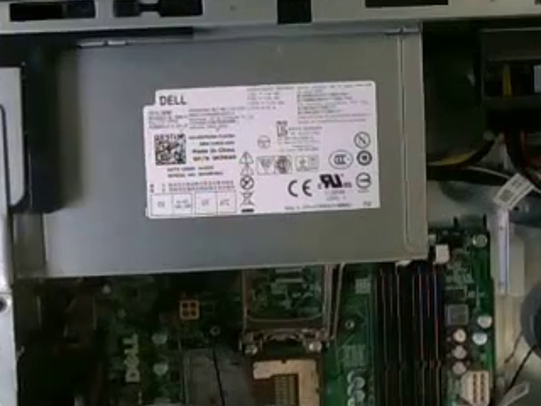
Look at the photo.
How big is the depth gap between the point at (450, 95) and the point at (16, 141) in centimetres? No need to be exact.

19

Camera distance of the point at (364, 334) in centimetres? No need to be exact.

38

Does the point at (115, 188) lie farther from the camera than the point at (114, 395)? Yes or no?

No

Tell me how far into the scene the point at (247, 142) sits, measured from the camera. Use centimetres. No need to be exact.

22

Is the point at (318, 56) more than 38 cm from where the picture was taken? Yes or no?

No

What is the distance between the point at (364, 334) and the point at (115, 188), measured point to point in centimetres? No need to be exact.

21

